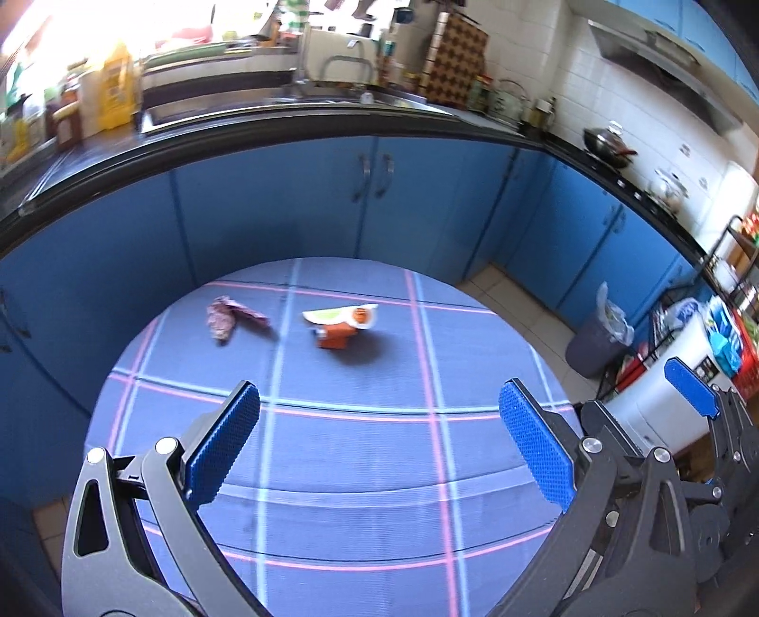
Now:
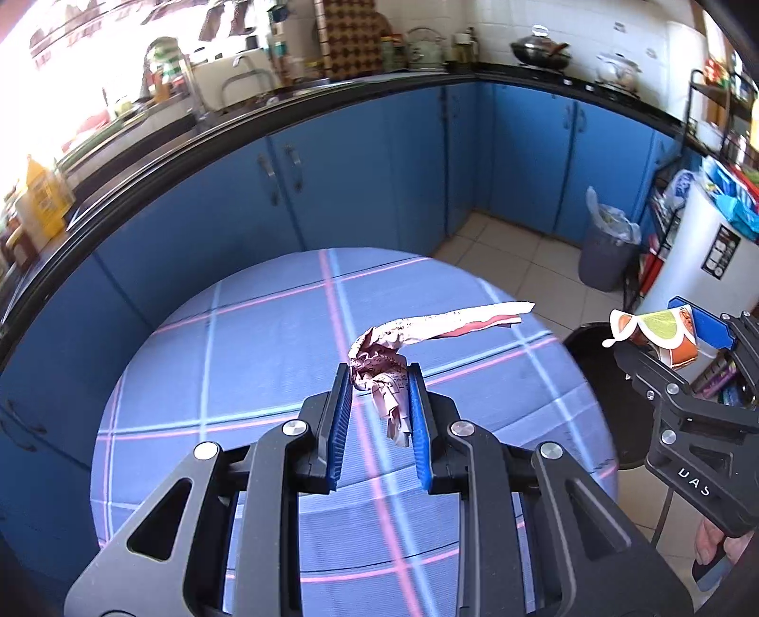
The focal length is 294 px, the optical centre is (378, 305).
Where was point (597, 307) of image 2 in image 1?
[574, 388]
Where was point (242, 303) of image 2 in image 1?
[325, 292]
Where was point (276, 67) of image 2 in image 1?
[379, 64]
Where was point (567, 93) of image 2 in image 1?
[617, 193]
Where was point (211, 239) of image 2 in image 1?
[288, 210]
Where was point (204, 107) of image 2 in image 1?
[304, 72]
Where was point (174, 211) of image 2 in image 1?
[269, 168]
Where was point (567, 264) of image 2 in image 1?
[559, 341]
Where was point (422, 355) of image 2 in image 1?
[485, 393]
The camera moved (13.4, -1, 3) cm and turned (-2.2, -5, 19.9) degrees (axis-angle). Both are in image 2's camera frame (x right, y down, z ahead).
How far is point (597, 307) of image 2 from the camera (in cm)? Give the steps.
In image 1: (574, 388)
Lens distortion: too large to triangulate
Estimated depth ≈ 99.6 cm
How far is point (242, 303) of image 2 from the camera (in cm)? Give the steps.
In image 1: (325, 292)
Lens distortion: too large to triangulate
Estimated depth ≈ 34.9 cm
